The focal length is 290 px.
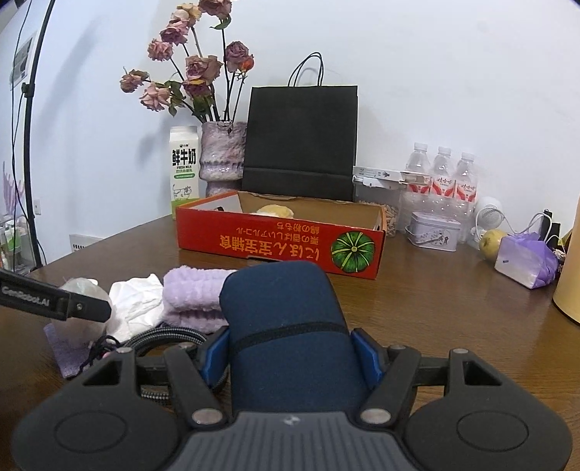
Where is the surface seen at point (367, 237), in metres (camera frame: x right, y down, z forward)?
(0.101, 0.002, 0.366)

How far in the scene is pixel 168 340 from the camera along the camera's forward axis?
21.7 centimetres

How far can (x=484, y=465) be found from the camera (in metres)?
0.030

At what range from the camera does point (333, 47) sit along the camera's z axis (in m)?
0.629

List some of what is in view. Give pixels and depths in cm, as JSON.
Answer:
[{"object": "dark blue rounded fabric-covered case", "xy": [284, 334], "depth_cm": 11.9}, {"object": "lilac woven pouch", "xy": [63, 347], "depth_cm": 18.0}]

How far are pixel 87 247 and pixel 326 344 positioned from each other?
1.767ft

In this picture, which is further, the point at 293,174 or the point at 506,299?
the point at 293,174

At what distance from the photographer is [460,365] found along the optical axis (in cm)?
6.9

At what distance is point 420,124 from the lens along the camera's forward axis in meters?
0.622

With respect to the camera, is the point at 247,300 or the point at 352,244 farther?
the point at 352,244

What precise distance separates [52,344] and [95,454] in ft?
0.793

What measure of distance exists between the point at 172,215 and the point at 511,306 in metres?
0.726

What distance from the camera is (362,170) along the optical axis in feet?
1.978

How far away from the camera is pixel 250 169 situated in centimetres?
65.7

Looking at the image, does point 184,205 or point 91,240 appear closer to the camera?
point 184,205

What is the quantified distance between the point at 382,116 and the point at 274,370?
2.254ft

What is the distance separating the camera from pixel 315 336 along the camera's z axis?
11.7 centimetres

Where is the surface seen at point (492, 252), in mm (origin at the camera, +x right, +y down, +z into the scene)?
(408, 23, 474)
